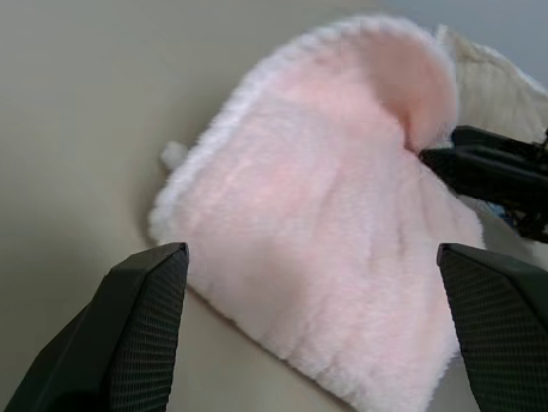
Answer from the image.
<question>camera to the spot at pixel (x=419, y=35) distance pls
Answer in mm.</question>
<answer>224 mm</answer>
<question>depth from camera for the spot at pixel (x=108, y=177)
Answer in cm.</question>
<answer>18.5 cm</answer>
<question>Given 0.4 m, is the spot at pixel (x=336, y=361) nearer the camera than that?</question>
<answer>yep</answer>
